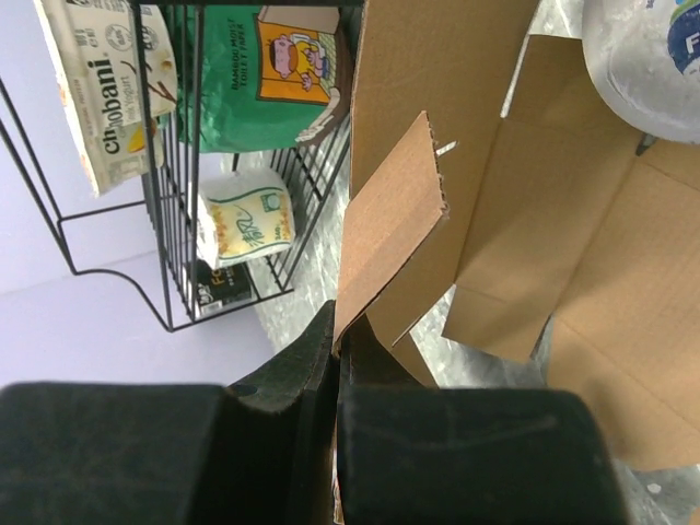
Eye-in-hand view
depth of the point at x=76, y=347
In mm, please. Maybe 728 millimeters.
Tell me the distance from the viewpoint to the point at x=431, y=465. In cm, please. It's about 3.0 centimeters away.
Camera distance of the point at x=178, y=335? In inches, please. Looks like 31.1 inches.
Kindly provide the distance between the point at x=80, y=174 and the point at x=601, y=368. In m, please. About 0.676 meters, straight-line.
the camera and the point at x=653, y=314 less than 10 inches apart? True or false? True.
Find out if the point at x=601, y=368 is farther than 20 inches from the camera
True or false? False.
